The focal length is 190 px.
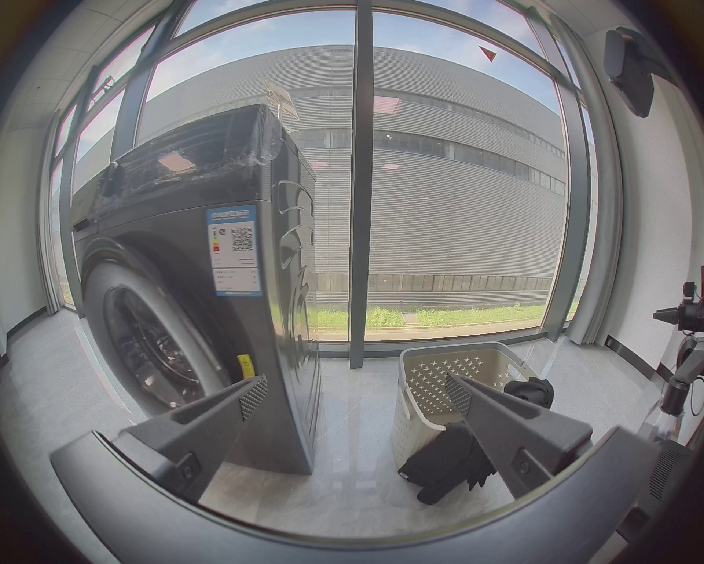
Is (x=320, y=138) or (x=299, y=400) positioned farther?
(x=320, y=138)

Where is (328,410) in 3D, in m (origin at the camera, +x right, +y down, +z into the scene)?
(-0.090, 0.514, 0.674)

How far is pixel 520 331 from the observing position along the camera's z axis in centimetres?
97.0

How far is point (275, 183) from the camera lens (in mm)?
194

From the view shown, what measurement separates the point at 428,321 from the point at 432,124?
95.1cm

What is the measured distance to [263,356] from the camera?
23.2 cm

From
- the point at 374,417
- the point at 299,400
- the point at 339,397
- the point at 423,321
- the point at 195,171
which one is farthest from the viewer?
the point at 423,321

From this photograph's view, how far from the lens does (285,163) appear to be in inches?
8.49

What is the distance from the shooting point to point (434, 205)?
2.549 ft

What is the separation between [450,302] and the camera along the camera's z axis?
0.912 m

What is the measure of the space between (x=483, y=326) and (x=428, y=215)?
714mm

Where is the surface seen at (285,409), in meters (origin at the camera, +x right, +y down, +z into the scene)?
(-0.106, 0.205, 0.263)

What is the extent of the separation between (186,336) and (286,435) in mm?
255

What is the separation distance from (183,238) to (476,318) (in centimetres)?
120.7

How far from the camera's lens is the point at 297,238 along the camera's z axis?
12.03 inches

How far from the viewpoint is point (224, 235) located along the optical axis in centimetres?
18.7

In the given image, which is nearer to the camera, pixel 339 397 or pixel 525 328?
pixel 339 397
